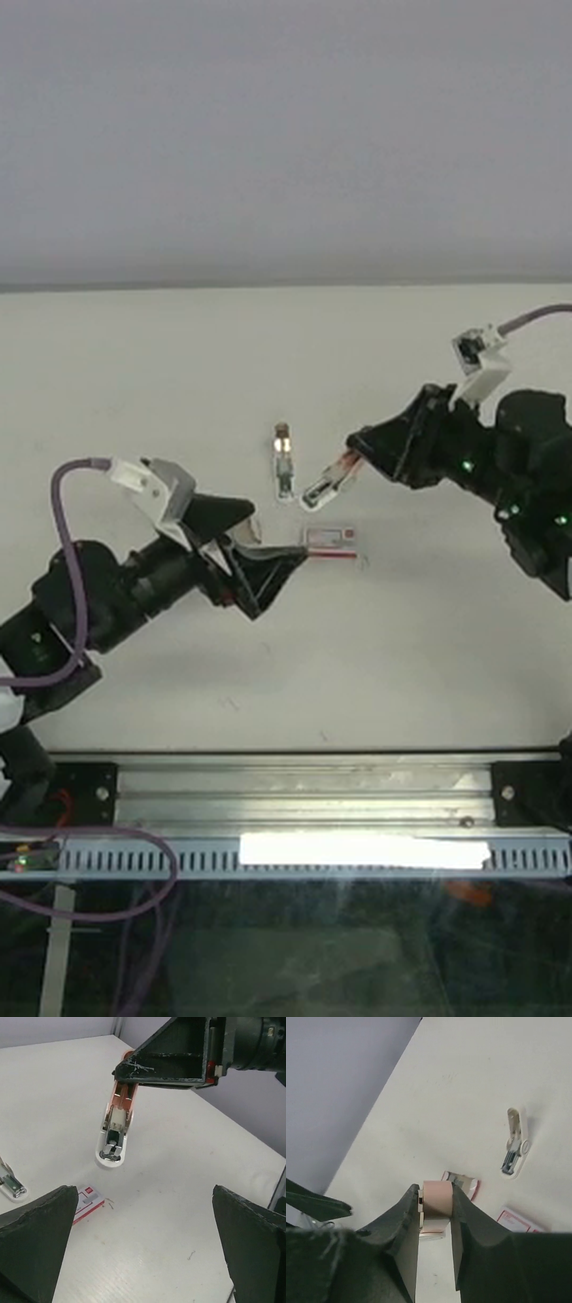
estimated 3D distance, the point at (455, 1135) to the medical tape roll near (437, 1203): 33.8 centimeters
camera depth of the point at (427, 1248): 39.9 centimeters
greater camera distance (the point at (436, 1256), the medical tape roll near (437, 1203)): the point at (436, 1256)
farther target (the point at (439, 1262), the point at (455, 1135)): the point at (455, 1135)
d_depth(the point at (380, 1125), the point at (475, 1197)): 27.3 centimeters
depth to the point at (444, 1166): 44.2 centimeters
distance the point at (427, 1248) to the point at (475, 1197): 12.5 centimeters
